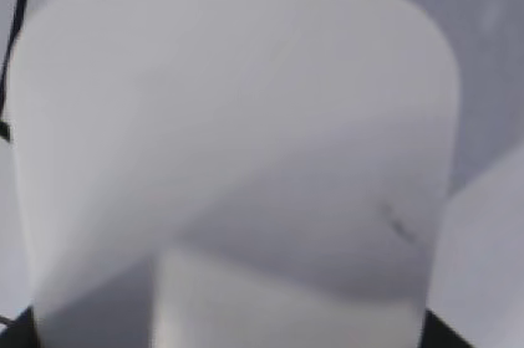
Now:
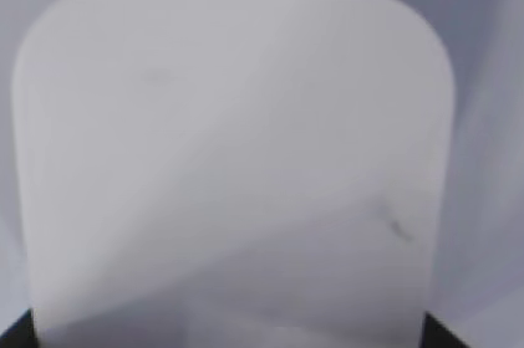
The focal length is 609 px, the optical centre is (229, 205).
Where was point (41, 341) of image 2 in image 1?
on the gripper
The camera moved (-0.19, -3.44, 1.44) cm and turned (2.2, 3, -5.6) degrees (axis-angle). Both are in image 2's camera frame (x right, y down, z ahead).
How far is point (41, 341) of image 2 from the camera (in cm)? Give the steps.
Same point in image 1: it moves with the camera, so can't triangulate
Estimated depth ≈ 9.7 cm
